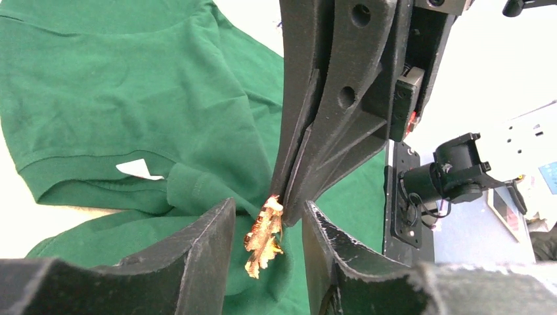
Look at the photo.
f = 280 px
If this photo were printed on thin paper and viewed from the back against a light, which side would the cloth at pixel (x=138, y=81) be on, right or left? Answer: right
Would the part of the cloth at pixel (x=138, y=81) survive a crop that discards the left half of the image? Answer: no
